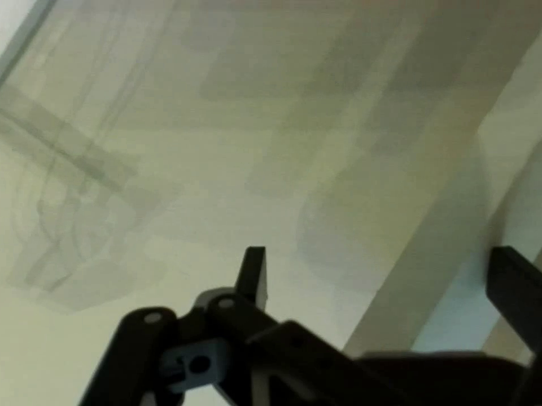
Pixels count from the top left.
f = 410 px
Question: Depth of the point at (x=203, y=27) from the viewer?
a. 32.9 in
b. 22.6 in
c. 15.5 in
Answer: b

Question: Straight-line distance, the point at (x=79, y=340) to the point at (x=350, y=269)?
a. 34.6 in
b. 53.6 in
c. 22.3 in
d. 14.4 in
Answer: d

Question: what depth is the point at (x=350, y=269) at
a. 20.6 in
b. 13.7 in
c. 9.1 in
d. 6.1 in
Answer: a

Question: What's the range from the camera to the point at (x=136, y=335)?
a. 4.1 in
b. 2.3 in
Answer: a

Question: Distance of the point at (x=79, y=340) from the lens?
a. 14.6 in
b. 22.1 in
Answer: b

Question: Find the distance between the point at (x=178, y=127) and the camera.
a. 41.9 in
b. 22.3 in
Answer: b

Question: The point at (x=165, y=21) is how far from the camera?
a. 6.9 in
b. 22.9 in
c. 12.5 in
Answer: b

